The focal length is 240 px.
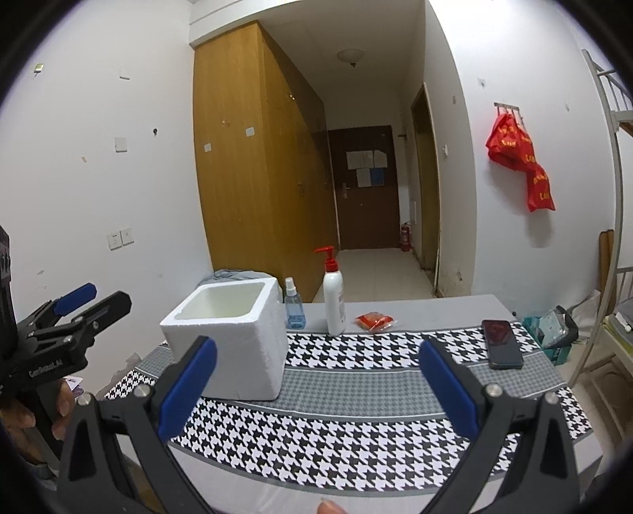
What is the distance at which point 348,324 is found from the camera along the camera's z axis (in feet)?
1.87

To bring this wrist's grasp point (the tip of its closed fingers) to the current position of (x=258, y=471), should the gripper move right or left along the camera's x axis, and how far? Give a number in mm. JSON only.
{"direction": "left", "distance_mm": 79}

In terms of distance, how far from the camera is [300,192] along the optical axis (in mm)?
2139

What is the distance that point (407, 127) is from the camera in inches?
109.12

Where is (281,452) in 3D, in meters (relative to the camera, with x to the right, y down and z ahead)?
(-0.050, 0.254, 0.261)

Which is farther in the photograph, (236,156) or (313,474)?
(236,156)

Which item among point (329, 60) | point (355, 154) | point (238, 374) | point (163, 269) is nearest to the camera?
point (238, 374)

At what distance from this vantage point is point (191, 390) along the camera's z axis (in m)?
0.08

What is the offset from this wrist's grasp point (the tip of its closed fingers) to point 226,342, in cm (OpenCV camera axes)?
(-13.0, 6.8, 18.8)

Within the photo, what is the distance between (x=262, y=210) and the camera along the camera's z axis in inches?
61.03

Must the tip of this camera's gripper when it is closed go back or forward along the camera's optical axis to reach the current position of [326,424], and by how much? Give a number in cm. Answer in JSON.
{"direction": "forward", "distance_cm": 17.8}

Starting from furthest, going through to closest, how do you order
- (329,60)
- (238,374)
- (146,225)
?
(329,60)
(146,225)
(238,374)

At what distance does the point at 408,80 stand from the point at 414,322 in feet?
9.47

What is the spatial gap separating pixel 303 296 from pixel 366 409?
1.81 metres

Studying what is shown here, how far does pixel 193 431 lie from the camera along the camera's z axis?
0.29 meters

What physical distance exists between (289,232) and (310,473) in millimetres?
1714

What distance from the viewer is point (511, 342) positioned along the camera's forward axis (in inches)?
14.30

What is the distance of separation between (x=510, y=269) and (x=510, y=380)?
4.161 feet

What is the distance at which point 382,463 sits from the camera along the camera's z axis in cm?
22.7

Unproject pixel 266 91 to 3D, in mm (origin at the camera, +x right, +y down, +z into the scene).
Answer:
(-361, -1249, 1348)

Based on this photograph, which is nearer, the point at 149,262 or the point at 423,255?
the point at 149,262

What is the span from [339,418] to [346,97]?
13.925 ft

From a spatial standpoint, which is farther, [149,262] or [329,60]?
[329,60]

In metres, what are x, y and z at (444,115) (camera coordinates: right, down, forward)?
(0.938, -1.131, 1.340)

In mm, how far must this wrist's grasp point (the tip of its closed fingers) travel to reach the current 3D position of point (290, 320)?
463

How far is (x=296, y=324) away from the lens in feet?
1.91

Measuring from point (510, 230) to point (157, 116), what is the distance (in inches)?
91.33
